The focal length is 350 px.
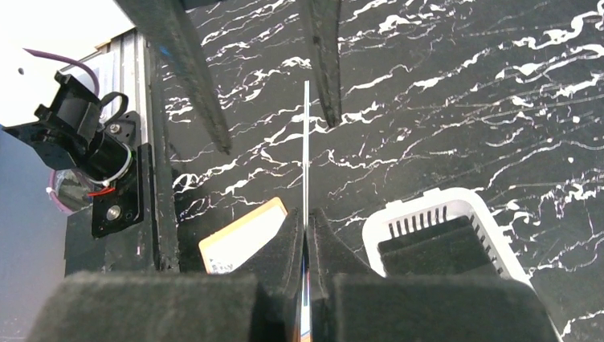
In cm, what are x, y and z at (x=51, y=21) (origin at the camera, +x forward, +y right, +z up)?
(61.4, -43.9, 26.3)

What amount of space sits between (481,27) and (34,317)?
649 millimetres

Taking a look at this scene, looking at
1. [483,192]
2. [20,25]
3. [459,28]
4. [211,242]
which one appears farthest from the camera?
[20,25]

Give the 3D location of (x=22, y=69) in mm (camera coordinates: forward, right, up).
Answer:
(340, -271, 98)

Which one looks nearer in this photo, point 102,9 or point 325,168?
point 325,168

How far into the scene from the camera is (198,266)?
38.5 centimetres

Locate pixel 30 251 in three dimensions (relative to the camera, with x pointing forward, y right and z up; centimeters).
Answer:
(46.9, -36.2, -10.8)

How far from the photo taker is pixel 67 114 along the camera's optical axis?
0.380 meters

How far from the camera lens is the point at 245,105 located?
0.488m

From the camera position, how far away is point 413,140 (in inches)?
15.12

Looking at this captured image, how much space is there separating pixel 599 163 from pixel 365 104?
24.1cm

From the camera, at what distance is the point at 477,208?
0.289 metres

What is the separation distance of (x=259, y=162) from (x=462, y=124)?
0.779 feet

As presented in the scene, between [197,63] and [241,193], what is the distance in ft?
0.956

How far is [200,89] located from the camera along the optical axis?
134mm

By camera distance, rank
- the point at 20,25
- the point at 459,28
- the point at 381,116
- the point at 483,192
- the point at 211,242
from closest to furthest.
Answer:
the point at 483,192, the point at 211,242, the point at 381,116, the point at 459,28, the point at 20,25

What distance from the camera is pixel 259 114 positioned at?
47.1 centimetres

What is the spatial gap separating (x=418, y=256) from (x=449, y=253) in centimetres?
2.6

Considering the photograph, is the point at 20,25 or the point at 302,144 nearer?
the point at 302,144

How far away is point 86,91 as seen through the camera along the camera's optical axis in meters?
0.403

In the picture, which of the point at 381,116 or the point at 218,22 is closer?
the point at 381,116

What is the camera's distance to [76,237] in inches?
17.93

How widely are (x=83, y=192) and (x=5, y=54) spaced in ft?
0.708
